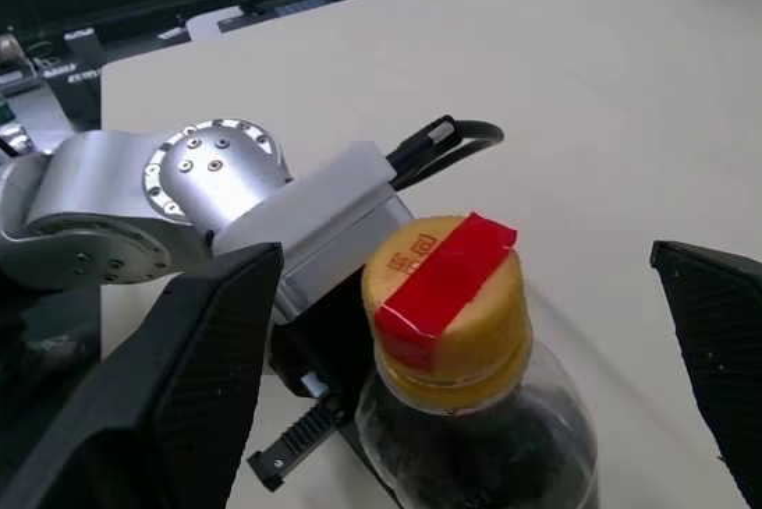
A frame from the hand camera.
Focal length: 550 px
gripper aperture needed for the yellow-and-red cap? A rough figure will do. 0.03 m
